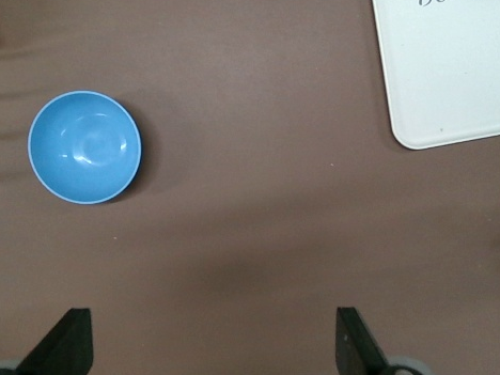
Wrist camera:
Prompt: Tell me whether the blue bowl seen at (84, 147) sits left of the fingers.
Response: yep

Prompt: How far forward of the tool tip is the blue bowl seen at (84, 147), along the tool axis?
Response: 365mm

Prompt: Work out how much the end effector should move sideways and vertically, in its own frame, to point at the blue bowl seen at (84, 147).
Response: left: 189mm, up: 45mm

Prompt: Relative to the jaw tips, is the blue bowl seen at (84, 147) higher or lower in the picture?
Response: higher

